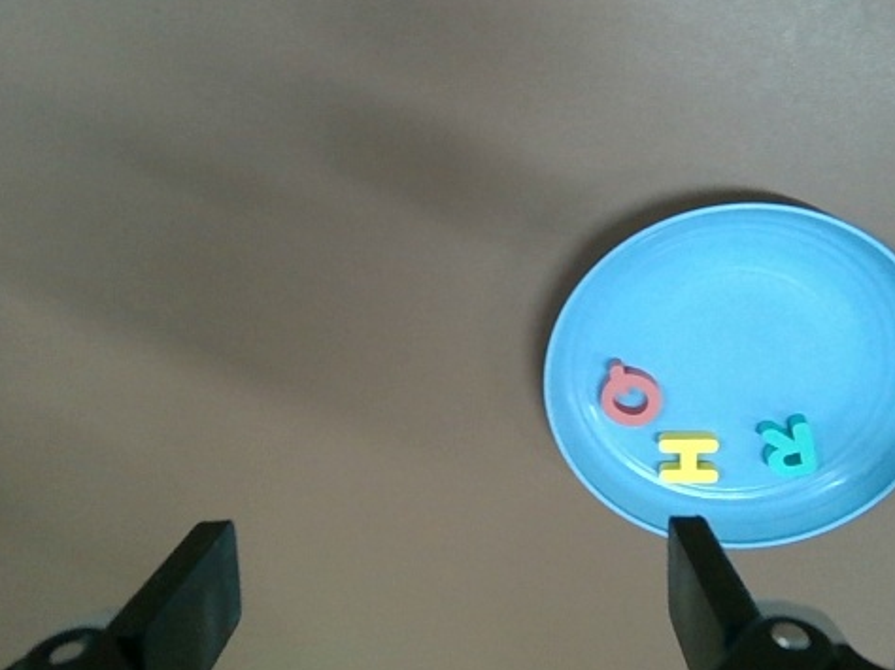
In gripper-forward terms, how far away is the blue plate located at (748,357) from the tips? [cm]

21.6 cm

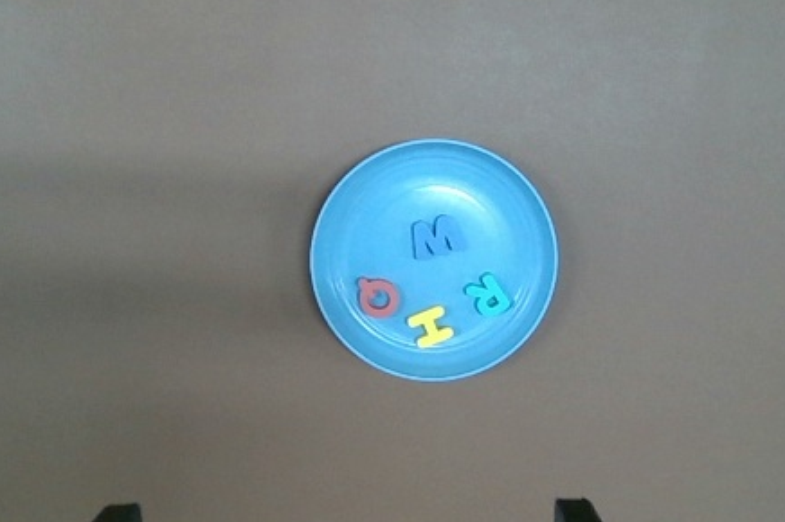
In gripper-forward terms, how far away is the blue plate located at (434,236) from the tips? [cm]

41.1 cm

